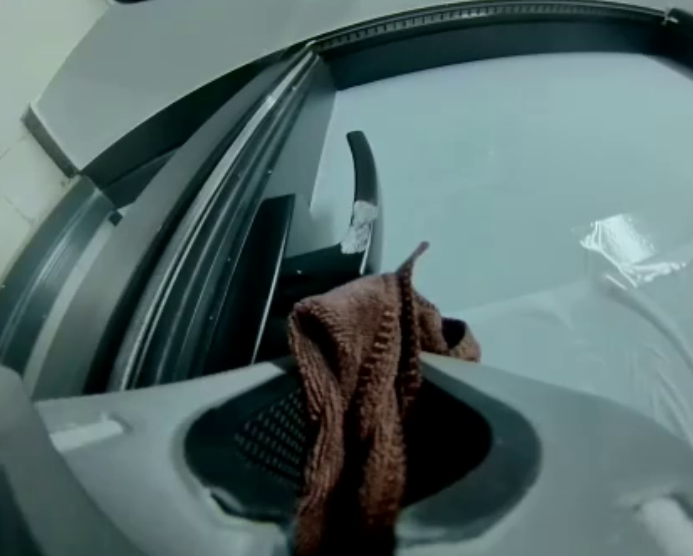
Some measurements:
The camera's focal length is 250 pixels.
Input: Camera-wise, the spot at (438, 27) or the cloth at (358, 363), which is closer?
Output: Closer: the cloth at (358, 363)
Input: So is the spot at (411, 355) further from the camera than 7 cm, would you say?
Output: yes
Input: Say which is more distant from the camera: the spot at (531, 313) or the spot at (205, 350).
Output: The spot at (531, 313), I'd say.
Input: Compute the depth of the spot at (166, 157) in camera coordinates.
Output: Its depth is about 54 cm.
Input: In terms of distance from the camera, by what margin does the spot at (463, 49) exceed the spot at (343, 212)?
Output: 8 cm farther.
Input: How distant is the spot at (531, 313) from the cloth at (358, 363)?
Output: My estimate is 9 cm.
